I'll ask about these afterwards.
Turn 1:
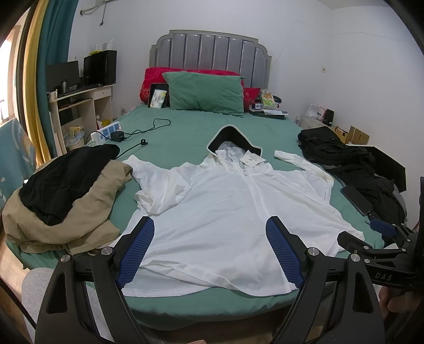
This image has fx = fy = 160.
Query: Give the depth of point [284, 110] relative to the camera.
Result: It's roughly 205.0 centimetres from the lens.
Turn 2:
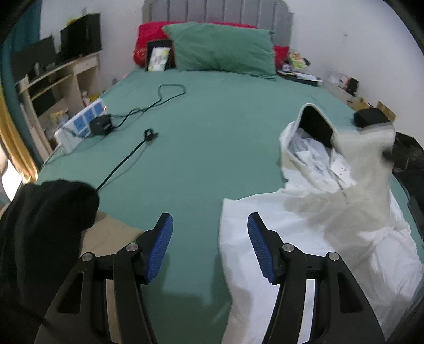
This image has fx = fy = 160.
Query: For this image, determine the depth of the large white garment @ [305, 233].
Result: Somewhere near 19.8 centimetres.
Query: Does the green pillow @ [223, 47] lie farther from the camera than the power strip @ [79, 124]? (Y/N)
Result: Y
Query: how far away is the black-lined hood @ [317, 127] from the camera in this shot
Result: It's roughly 32.6 centimetres from the lens.
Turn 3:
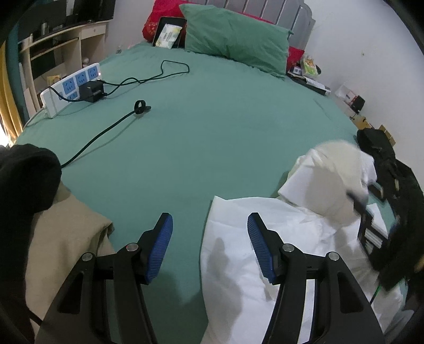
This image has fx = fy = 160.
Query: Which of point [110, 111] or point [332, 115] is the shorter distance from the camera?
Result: Pretty sure it's point [110, 111].
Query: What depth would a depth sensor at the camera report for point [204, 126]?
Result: The camera is 29.2 centimetres from point [204, 126].
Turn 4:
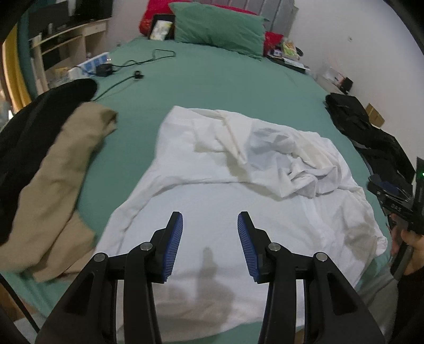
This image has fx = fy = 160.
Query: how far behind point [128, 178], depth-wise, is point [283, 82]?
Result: I'd say 43.0 centimetres.
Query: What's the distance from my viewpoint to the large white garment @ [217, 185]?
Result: Looks like 24.0 centimetres.
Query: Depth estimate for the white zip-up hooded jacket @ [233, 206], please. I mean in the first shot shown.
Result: 39.4 centimetres.
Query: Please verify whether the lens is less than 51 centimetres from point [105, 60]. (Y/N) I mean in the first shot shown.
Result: N
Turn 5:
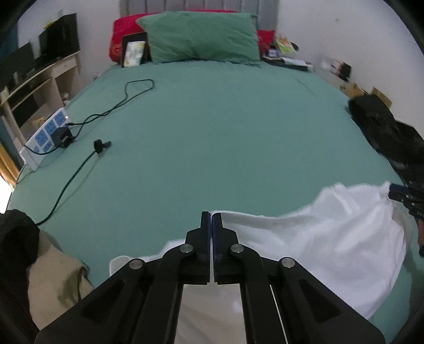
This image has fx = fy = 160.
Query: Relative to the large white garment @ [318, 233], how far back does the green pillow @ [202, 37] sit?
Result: About 46.9 centimetres.
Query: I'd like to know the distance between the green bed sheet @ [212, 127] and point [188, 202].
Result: Approximately 17.4 centimetres.
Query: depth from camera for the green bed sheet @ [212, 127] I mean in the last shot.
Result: Depth: 32.0 centimetres.
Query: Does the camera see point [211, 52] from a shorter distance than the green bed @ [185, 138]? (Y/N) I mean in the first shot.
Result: N
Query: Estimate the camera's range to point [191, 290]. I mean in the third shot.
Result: Somewhere near 13.0 centimetres.
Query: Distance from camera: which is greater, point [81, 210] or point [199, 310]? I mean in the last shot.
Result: Probably point [81, 210].
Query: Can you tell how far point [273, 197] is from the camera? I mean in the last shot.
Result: I'd estimate 21.9 centimetres.
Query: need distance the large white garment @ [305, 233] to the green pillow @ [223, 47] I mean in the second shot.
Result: About 98.0 centimetres apart.
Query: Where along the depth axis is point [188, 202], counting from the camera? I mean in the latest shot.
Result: Roughly 21.1 centimetres from the viewpoint.
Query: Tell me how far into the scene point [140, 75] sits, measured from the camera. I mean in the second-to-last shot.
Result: The camera is 41.1 centimetres from point [140, 75].
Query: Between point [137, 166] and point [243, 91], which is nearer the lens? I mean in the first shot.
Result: That would be point [137, 166].
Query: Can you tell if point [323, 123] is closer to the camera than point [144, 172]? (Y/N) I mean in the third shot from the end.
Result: N
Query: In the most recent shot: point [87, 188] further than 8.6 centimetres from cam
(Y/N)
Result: Y
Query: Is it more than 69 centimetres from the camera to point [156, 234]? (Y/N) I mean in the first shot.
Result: N
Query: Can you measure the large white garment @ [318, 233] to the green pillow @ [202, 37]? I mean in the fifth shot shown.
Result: Roughly 94.5 centimetres.
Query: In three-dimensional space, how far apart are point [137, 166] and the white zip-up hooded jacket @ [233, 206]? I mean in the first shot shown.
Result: Around 32.6 centimetres, point to point.
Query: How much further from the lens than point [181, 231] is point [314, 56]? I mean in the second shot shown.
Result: It's 107.9 centimetres farther away.
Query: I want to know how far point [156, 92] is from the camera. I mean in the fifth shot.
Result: Looks like 44.1 centimetres.
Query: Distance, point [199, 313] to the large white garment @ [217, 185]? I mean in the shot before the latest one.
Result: Looks like 17.7 centimetres.
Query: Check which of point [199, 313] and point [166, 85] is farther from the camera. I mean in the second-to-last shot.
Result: It's point [166, 85].
